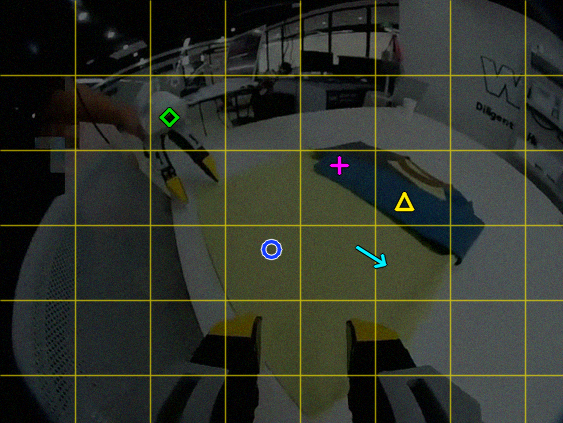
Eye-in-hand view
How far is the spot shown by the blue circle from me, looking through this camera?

237 millimetres

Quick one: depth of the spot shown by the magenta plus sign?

361 millimetres

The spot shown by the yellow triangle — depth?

280 millimetres

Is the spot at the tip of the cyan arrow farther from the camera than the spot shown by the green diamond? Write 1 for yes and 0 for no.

0

